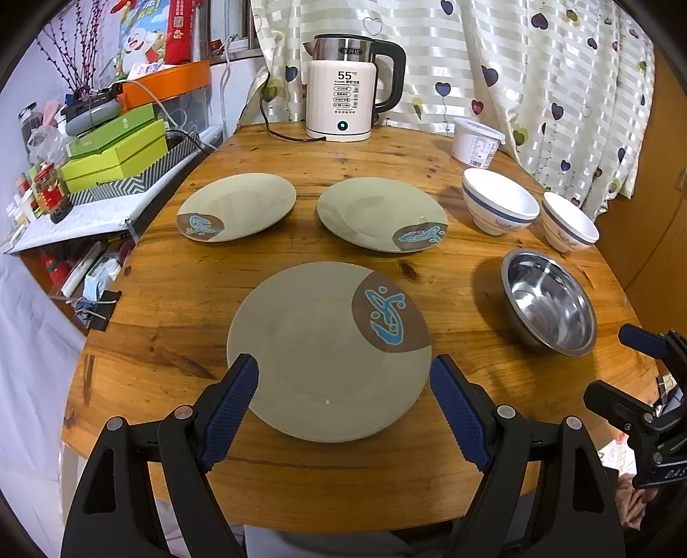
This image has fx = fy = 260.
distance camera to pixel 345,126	18.1 in
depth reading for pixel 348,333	7.9 in
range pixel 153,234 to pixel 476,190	15.8 in
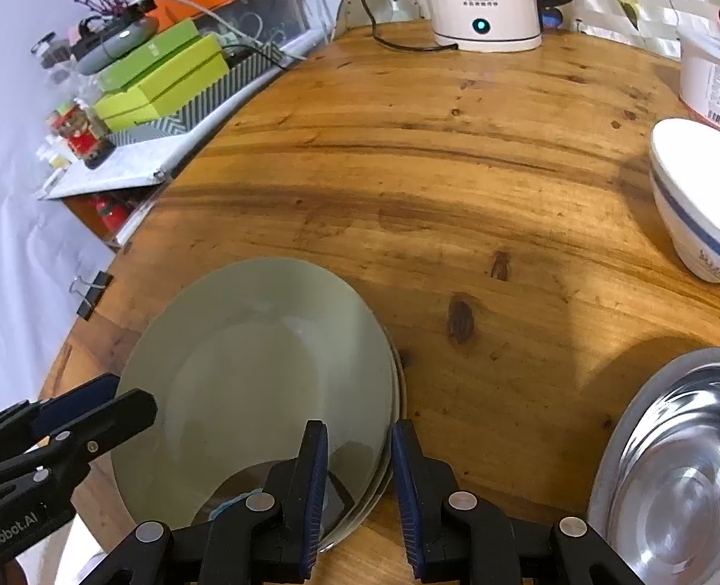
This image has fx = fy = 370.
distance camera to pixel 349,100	13.2 in
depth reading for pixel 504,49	13.4 in
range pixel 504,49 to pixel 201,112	15.8 in
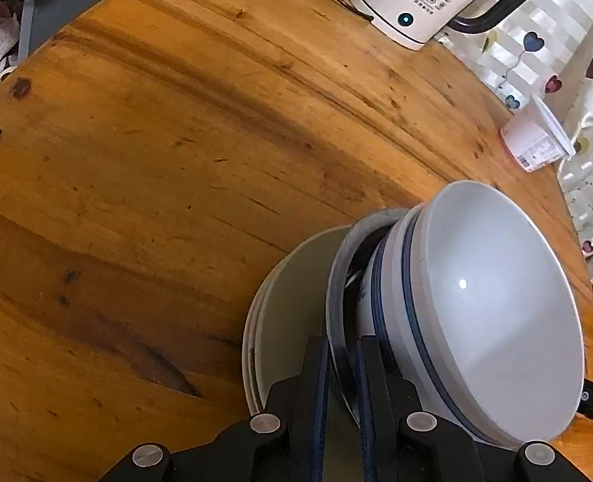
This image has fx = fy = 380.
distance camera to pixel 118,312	5.9 in
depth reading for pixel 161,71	8.6 in
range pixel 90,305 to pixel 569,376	8.4 in
